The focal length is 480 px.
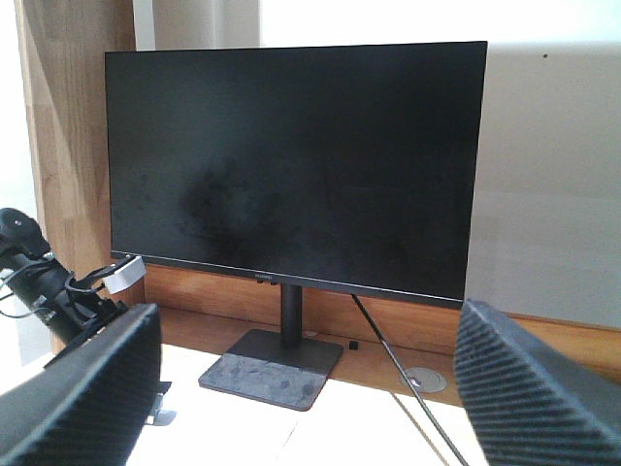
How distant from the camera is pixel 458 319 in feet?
2.632

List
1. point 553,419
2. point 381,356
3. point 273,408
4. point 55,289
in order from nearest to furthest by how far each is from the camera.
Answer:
point 553,419
point 55,289
point 273,408
point 381,356

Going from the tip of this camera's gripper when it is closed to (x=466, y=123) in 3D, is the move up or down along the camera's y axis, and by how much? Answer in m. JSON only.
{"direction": "up", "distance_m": 0.140}

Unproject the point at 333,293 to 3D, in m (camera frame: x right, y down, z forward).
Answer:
(0.037, 0.144, 0.861)

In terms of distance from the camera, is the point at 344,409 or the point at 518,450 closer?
the point at 518,450

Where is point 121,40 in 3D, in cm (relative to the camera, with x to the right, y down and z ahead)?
(-33.7, -30.6, 84.4)

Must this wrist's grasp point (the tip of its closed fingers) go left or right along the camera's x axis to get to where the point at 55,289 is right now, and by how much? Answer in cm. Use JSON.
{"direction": "left", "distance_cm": 29.5}

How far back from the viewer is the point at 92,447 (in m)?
0.084

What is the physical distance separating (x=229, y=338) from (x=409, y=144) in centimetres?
47.9

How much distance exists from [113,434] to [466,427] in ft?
2.098

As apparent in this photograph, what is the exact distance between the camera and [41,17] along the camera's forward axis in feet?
2.256

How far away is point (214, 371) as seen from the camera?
0.731 m

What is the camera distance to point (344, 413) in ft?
2.132

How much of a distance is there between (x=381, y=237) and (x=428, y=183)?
0.093 m

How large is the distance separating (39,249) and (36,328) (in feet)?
1.168

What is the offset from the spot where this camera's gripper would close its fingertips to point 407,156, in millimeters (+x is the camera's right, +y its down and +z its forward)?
(120, -103, 487)

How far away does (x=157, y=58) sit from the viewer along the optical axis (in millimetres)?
698

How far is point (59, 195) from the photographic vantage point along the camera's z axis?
753 mm

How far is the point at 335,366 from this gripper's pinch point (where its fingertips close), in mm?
683

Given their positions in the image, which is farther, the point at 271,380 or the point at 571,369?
the point at 271,380

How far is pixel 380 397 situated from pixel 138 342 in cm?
64.5

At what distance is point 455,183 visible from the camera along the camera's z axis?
59.5cm

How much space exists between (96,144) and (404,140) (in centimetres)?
53.0

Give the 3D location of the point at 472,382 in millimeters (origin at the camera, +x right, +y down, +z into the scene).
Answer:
(37, 39, 112)

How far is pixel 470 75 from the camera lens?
57.6 centimetres

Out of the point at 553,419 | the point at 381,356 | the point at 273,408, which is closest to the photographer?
the point at 553,419
